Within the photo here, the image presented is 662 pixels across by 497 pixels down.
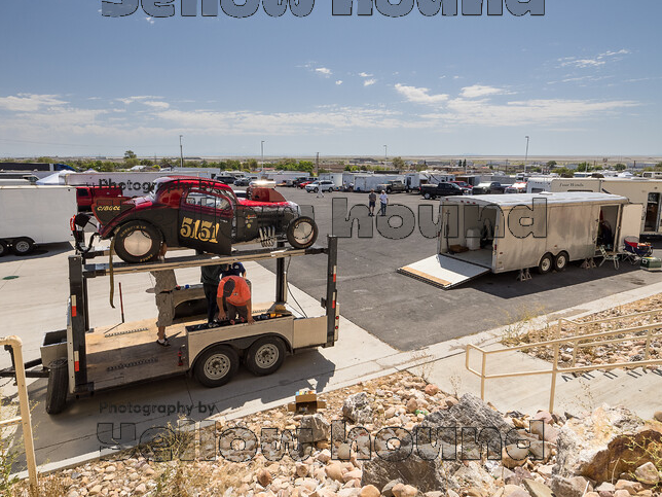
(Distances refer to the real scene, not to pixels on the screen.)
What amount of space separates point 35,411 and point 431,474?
19.5 feet

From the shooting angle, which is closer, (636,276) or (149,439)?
(149,439)

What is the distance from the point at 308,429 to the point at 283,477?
83 centimetres

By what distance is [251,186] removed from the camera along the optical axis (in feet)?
28.8

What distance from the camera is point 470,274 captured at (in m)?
14.3

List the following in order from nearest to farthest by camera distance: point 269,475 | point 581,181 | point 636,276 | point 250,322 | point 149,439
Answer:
point 269,475
point 149,439
point 250,322
point 636,276
point 581,181

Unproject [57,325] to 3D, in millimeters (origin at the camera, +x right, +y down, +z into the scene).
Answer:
(-6473, 1815, 10449)

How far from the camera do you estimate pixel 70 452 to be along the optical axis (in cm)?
593

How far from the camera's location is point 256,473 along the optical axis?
5321mm

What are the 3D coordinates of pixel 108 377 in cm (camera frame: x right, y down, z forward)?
(-354, 204, 707)

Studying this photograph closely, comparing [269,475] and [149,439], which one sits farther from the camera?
[149,439]

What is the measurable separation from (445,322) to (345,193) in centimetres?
3541

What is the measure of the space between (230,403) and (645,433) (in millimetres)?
5439

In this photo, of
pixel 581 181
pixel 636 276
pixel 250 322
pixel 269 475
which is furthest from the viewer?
pixel 581 181

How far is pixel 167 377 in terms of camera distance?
7297mm

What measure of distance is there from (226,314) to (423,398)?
11.5 feet

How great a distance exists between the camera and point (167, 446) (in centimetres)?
600

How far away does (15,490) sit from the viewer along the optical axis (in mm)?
4560

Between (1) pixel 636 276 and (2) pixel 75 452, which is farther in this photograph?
(1) pixel 636 276

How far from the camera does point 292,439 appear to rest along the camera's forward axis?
613 cm

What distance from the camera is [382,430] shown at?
611 centimetres

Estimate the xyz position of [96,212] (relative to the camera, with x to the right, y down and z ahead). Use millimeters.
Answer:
(-3412, -524, 6394)

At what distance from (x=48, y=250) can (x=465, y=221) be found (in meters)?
17.1
